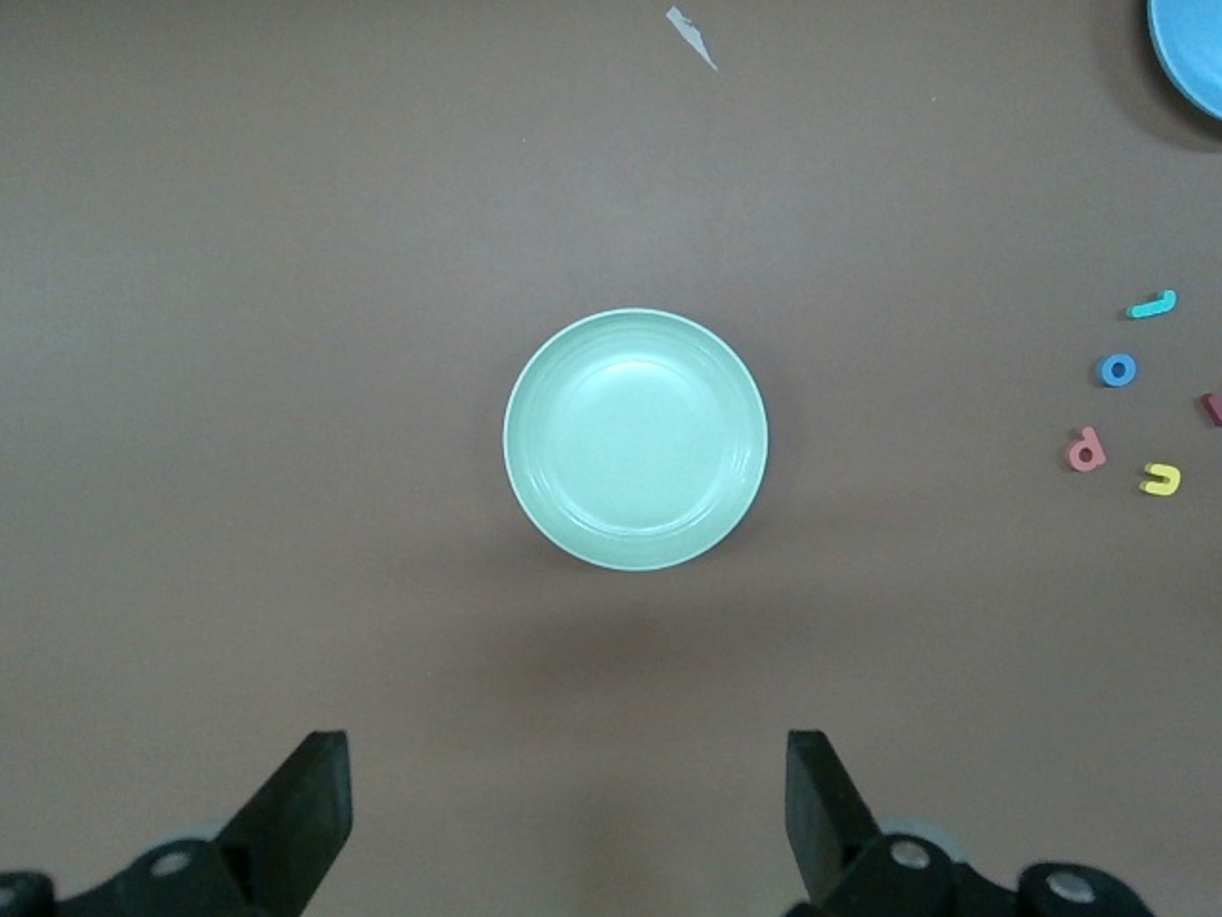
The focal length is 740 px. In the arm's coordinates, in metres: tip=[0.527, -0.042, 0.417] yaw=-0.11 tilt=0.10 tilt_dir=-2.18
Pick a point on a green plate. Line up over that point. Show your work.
Green plate: pixel (634, 415)
Going straight down, the gripper lands at: (628, 453)
Error right in the picture ≈ 0.005 m
Error up in the picture ≈ 0.029 m
Picture right, in the arm's axes = (cos(yaw), sin(yaw)) = (cos(-0.11), sin(-0.11)) = (0.994, -0.110)
Picture up, in the arm's axes = (-sin(yaw), cos(yaw)) = (0.110, 0.994)
Move = error right * picture right + error up * picture up = 0.005 * (0.994, -0.110) + 0.029 * (0.110, 0.994) = (0.008, 0.028) m
Goal = tip + move = (0.527, -0.042) + (0.008, 0.028) = (0.535, -0.014) m
Length of the move = sqrt(0.008^2 + 0.028^2) = 0.029 m
Lined up to begin with (within 0.02 m)? 0.029 >= 0.02, so no
